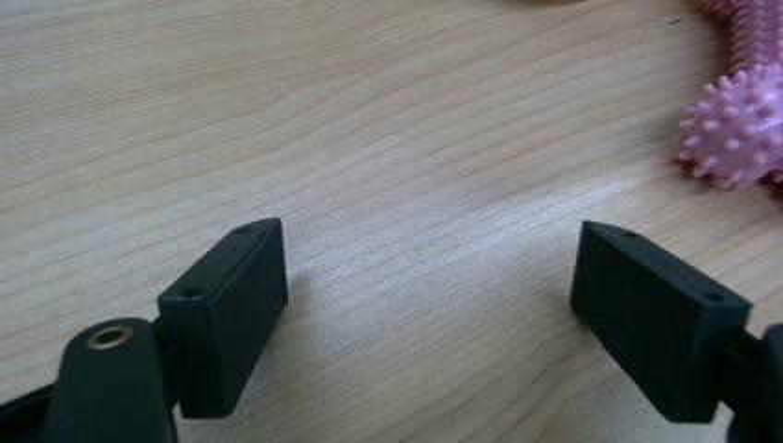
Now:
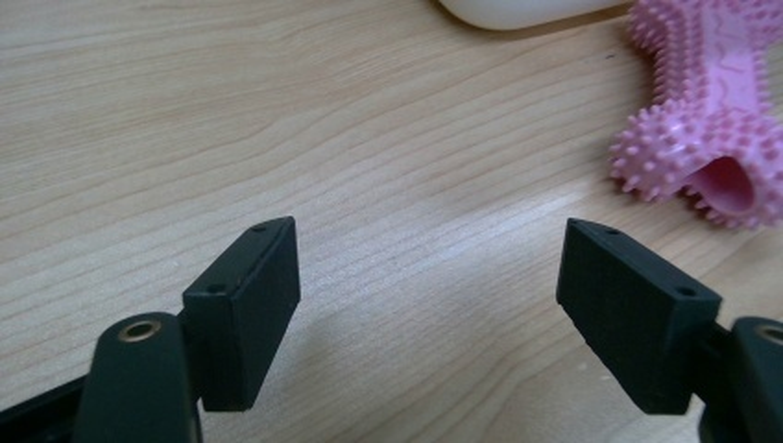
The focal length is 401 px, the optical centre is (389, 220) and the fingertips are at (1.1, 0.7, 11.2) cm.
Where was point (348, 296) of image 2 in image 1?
[365, 290]
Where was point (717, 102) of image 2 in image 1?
out of view
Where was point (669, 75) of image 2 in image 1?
[756, 37]
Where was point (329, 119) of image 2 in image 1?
[350, 90]
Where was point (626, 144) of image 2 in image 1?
[703, 119]
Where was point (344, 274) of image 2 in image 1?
[361, 264]
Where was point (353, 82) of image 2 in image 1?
[378, 50]
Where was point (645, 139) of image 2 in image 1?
[729, 111]
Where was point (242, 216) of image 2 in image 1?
[250, 197]
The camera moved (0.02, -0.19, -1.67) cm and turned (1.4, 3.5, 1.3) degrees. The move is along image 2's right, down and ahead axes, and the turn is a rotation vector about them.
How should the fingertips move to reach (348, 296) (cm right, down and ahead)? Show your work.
Match in image 1: (365, 290)
Lens distortion: small
With the camera's turn undone = (365, 290) rotated by (-1.4, -3.5, -1.3) degrees = (342, 301)
Disparity in x = 342 - 348 = -6 px, too small to triangulate
Depth ~ 12.0 cm
Right of the camera = (x - centre x) * depth / focal length = (348 - 389) * 12.0 / 401 = -1.2 cm
Down from the camera = (y - centre y) * depth / focal length = (296 - 220) * 12.0 / 401 = 2.3 cm
From the fingertips = (right, down, depth) - fingertips = (-1.2, 2.3, 12.0) - (1.1, 0.7, 11.2) = (-2.3, 1.6, 0.8) cm
Between the fingers? maybe
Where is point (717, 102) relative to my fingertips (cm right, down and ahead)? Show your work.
Match in image 1: out of view, so can't triangulate
Depth ~ 13.0 cm
Right of the camera ~ 10.8 cm
Down from the camera ~ -3.9 cm
From the fingertips = (right, down, depth) - fingertips = (10.8, -3.9, 13.0) - (1.1, 0.7, 11.2) = (9.7, -4.6, 1.8) cm
Between the fingers? no
